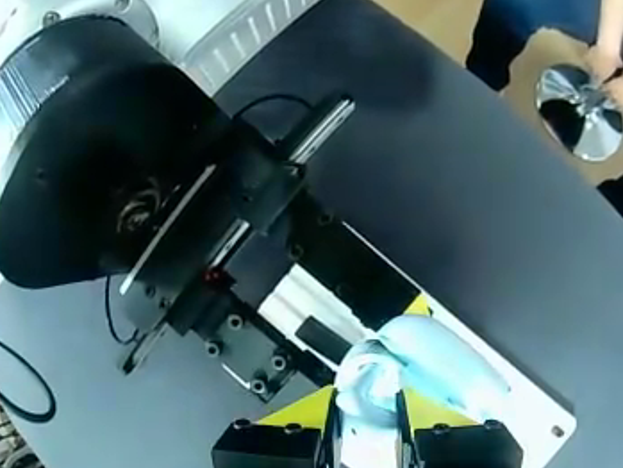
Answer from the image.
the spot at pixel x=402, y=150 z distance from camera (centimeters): 31.4
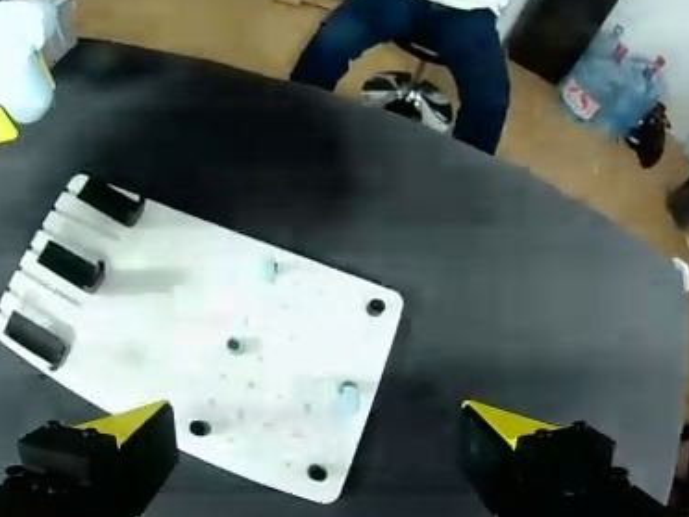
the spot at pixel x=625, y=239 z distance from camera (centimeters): 37.2
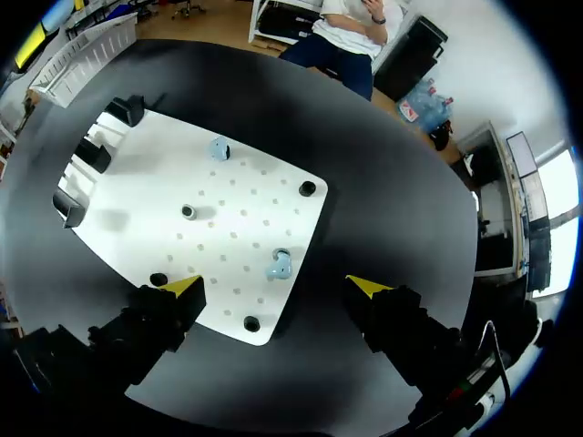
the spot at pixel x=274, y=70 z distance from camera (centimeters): 21.9
